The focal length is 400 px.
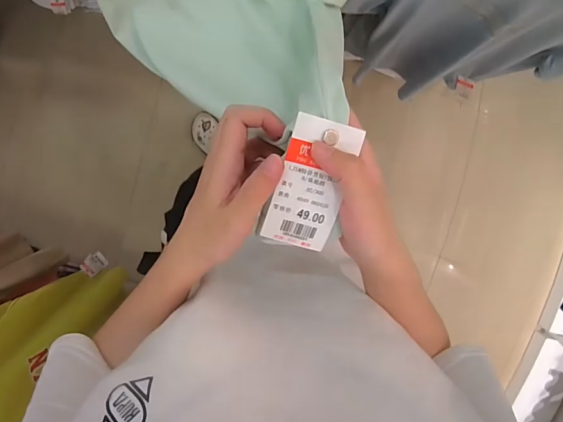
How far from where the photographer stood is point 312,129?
0.24 meters

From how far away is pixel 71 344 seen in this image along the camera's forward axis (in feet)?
1.01

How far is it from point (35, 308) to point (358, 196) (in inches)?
27.94

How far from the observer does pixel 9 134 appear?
128.1 cm

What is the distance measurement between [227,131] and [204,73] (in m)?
0.20

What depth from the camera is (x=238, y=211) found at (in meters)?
0.26

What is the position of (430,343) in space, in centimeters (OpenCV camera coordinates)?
(14.3, 12.2, 33.9)

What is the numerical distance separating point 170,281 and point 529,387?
1.79 metres

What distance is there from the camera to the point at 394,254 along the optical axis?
0.27m

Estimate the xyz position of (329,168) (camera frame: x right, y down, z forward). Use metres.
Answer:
(0.029, -0.026, 0.238)

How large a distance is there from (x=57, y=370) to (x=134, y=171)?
3.871 feet

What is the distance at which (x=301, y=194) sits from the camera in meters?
0.26

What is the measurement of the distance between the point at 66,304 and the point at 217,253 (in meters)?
0.63

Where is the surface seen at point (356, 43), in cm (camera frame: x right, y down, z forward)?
(18.3, -38.3, 85.0)

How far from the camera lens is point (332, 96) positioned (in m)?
0.24

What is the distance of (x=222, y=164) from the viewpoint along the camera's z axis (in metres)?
0.27

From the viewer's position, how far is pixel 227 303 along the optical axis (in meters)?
0.31
